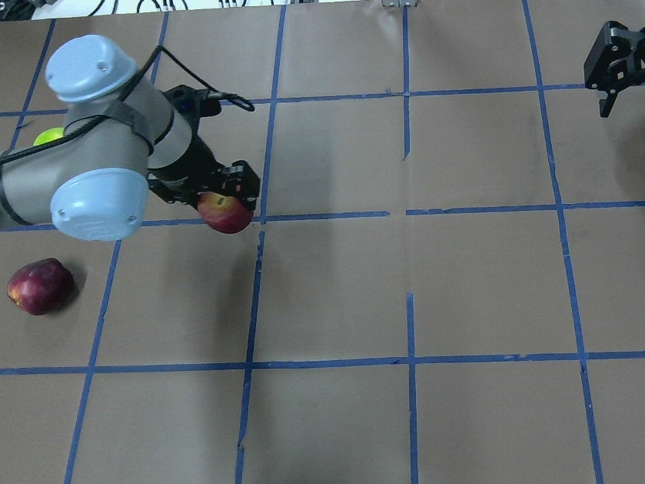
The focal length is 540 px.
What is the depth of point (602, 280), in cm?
82.4
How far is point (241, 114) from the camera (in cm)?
98.2
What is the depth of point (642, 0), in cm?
103.9
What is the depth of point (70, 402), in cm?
78.8
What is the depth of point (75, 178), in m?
0.475
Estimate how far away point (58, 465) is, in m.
0.748
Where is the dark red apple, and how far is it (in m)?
(41, 287), 0.795 m
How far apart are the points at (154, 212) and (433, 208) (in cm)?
47.2
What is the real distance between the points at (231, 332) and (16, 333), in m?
0.340
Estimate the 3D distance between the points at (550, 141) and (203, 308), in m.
0.634
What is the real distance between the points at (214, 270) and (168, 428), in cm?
24.0
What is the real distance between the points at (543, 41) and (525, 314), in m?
0.526
